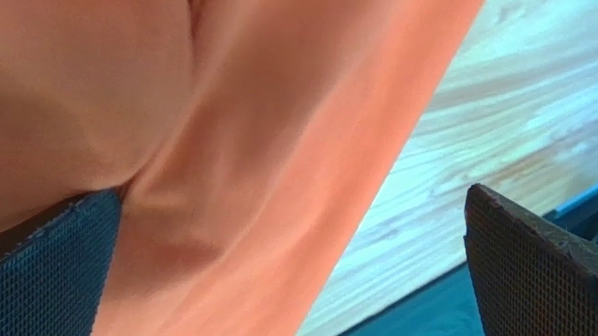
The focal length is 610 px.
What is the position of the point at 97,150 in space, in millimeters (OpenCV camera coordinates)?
(-46, -4, 137)

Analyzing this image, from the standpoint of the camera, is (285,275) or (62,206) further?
(285,275)

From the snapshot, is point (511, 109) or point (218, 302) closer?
point (218, 302)

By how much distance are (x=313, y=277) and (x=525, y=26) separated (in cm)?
13.0

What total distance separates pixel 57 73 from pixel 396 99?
0.381 ft

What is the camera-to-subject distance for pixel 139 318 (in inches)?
6.93

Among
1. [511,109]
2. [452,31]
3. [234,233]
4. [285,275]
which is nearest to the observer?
[234,233]

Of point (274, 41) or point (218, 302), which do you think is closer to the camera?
point (274, 41)

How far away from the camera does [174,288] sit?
6.90 inches

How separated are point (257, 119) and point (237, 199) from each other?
2.4cm

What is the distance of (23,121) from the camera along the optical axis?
0.124 meters

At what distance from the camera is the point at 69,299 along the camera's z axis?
0.395ft

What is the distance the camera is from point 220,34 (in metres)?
0.141

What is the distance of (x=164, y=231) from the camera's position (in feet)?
0.535

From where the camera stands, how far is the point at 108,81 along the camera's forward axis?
0.128m

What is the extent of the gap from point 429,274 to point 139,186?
0.214 m

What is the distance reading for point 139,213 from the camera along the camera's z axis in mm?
157

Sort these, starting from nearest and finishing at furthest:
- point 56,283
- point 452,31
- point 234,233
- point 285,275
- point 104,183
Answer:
point 56,283 → point 104,183 → point 234,233 → point 452,31 → point 285,275

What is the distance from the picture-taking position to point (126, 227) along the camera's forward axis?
15.7cm

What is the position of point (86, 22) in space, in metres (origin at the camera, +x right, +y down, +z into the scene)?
(-0.043, -0.029, 0.119)

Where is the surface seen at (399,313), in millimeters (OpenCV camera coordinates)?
(53, 76, 330)

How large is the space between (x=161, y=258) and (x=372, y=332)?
17.8 centimetres

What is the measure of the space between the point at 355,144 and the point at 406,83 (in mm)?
27
